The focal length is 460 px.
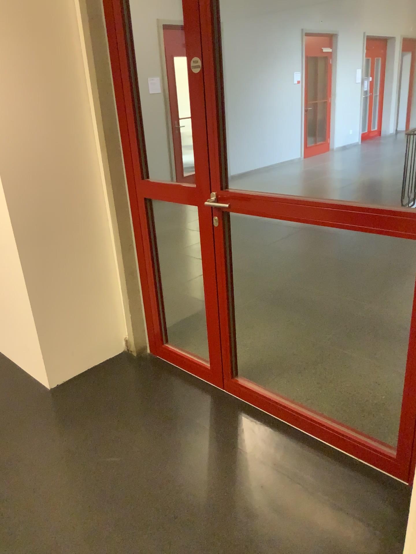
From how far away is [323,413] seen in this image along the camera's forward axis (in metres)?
2.22

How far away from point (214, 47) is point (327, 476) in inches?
70.8

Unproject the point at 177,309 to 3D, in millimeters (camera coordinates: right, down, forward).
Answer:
(-211, 277, 3307)

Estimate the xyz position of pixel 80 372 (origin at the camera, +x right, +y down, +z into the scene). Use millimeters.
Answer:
(-748, 597, 2709)

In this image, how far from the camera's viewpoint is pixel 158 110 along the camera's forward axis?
8.92ft

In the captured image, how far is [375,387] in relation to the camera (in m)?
2.41

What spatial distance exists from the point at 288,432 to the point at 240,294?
160 cm

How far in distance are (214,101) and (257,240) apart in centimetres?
292

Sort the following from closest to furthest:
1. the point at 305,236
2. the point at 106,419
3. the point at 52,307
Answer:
the point at 106,419 < the point at 52,307 < the point at 305,236

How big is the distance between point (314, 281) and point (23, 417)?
2386 millimetres

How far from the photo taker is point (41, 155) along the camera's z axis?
2262 millimetres

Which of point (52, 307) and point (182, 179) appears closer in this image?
point (52, 307)

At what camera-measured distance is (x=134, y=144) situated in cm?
241

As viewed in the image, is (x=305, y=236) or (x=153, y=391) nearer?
(x=153, y=391)

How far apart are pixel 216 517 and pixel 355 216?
1230 mm

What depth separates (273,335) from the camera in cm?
299

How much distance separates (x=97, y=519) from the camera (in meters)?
1.76

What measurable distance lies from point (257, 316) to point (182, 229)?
0.81 m

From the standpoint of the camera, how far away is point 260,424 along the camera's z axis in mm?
2193

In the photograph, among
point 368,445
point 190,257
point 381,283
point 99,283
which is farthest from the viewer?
point 381,283

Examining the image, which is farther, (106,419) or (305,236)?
(305,236)

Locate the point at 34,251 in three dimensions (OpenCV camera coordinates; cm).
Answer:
(-88, -10, 234)

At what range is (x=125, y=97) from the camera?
2352 mm
